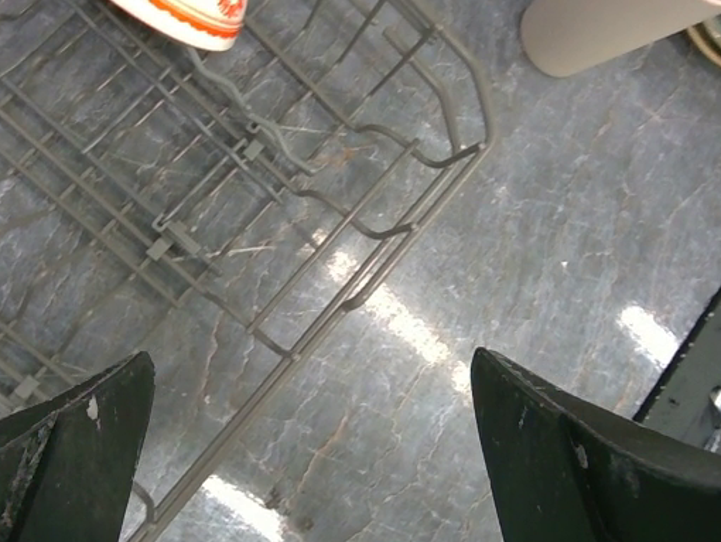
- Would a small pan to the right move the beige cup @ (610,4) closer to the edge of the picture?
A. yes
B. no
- B
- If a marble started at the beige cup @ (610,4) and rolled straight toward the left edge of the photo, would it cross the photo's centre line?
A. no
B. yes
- B
